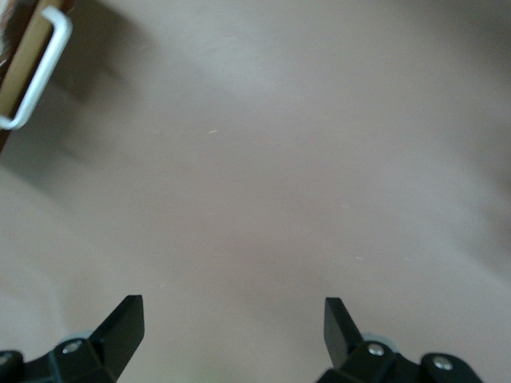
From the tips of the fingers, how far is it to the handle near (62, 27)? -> 16.8 inches.
